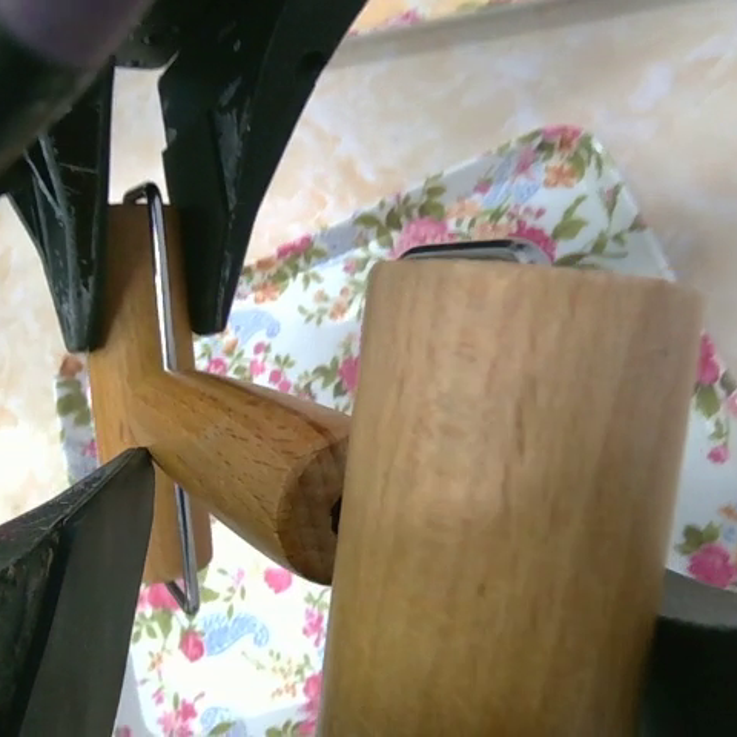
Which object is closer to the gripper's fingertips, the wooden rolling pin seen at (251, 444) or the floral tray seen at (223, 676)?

wooden rolling pin

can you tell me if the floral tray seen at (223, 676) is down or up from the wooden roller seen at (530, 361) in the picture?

down

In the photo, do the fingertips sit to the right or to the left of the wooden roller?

left

